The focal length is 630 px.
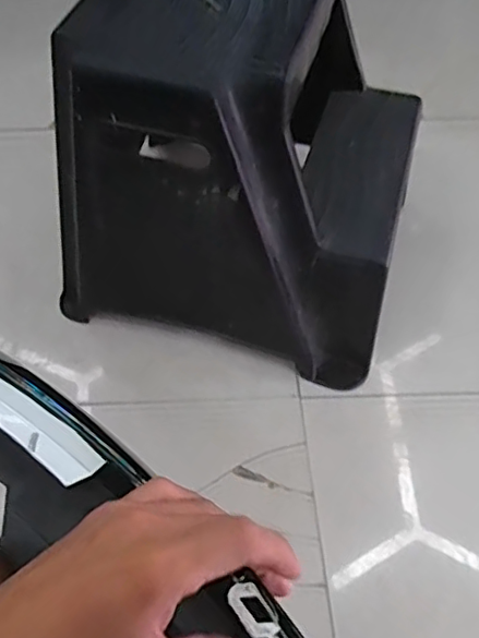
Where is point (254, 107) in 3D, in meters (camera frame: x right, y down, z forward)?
(0.014, -0.211, 0.645)

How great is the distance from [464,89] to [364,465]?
896mm

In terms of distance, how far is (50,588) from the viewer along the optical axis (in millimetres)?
243

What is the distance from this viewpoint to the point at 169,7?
680 millimetres

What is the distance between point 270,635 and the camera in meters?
0.263

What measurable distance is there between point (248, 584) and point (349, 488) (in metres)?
0.540

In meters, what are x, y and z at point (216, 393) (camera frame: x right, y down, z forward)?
(-0.031, 0.099, 0.846)

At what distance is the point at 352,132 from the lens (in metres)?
0.892

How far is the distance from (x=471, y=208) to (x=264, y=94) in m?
0.596

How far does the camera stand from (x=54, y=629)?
23.7 cm

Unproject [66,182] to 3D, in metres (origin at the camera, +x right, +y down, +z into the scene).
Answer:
(-0.214, -0.168, 0.774)

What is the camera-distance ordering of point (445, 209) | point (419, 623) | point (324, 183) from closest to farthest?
point (419, 623), point (324, 183), point (445, 209)

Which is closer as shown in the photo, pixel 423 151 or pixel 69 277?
pixel 69 277

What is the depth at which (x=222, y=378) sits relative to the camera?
85.5cm

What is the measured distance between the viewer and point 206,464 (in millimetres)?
792

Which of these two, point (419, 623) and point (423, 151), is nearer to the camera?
point (419, 623)

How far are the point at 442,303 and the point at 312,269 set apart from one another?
30.3cm

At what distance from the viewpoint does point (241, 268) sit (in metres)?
0.779

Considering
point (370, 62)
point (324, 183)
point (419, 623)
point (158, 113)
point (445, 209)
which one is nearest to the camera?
point (158, 113)

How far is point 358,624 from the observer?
0.712 meters

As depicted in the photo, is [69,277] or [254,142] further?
[69,277]

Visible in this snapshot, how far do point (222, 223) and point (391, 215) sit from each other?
21.9 cm

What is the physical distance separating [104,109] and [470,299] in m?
0.630
